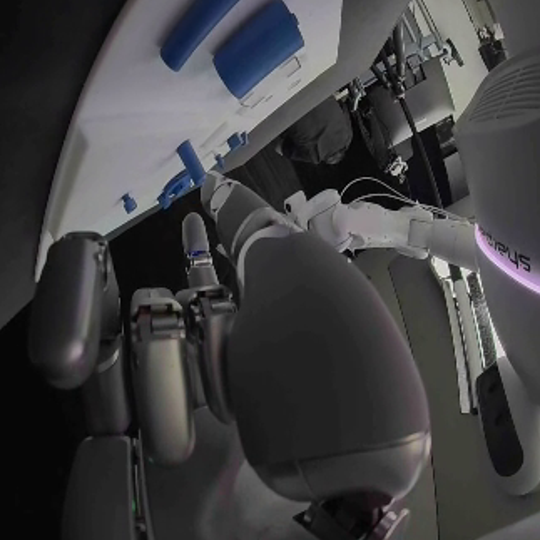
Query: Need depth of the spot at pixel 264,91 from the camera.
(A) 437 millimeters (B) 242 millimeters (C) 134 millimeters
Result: B
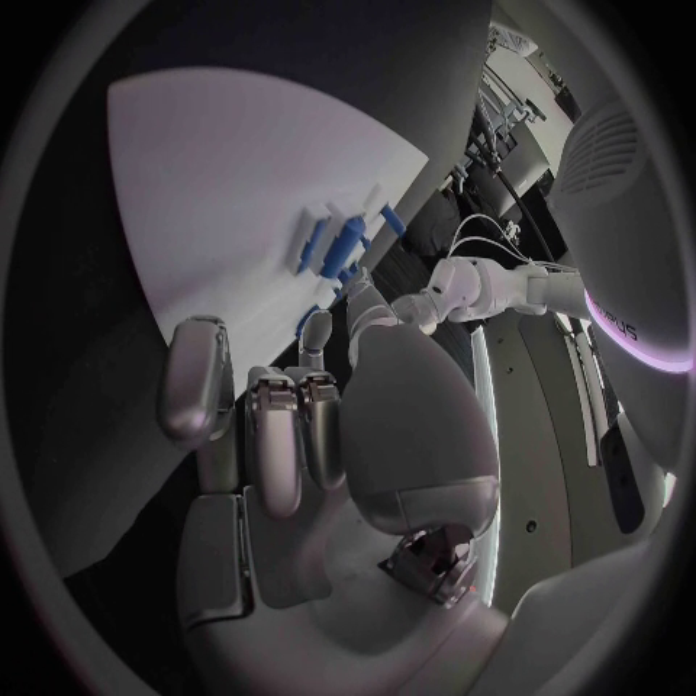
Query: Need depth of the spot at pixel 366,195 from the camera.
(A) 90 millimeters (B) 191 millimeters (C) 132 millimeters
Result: B
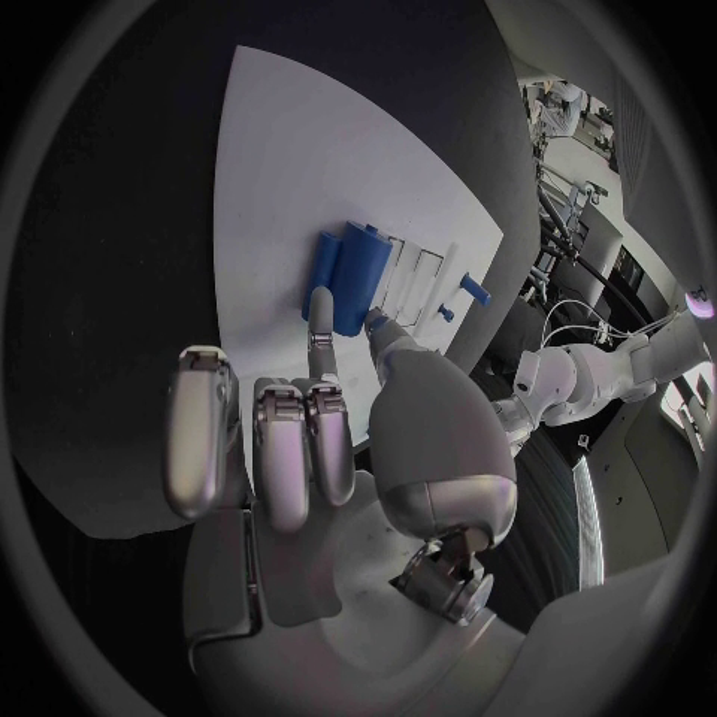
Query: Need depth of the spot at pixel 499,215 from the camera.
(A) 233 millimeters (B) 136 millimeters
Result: A
